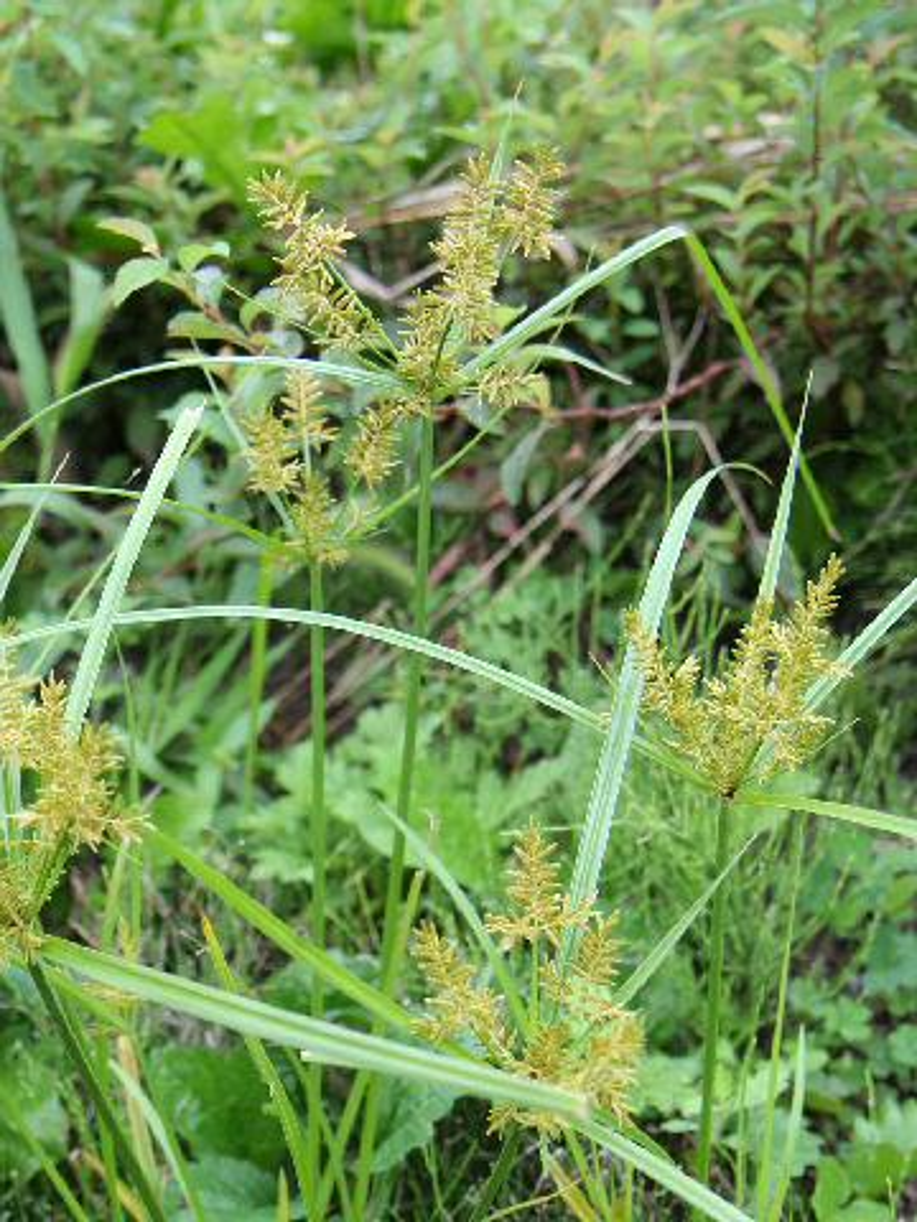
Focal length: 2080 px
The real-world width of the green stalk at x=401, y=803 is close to 0.003 m.
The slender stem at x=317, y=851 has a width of 0.003 m.
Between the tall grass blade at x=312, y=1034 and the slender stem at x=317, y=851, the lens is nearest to the tall grass blade.
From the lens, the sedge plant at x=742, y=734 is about 0.621 m away.
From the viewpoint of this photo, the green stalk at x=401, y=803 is 0.689 m away.
